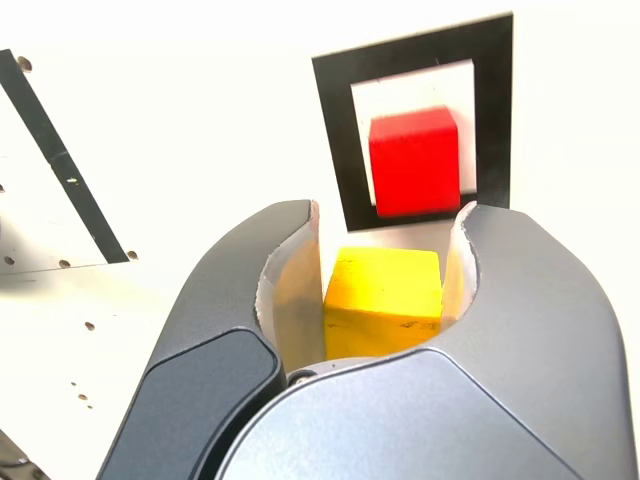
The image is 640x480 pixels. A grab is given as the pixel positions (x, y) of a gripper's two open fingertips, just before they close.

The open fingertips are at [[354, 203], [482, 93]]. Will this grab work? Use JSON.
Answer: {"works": true}

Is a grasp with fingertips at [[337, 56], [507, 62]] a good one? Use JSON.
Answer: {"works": false, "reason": "misses"}

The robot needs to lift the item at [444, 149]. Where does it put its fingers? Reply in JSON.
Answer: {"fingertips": [[353, 164], [473, 146]]}

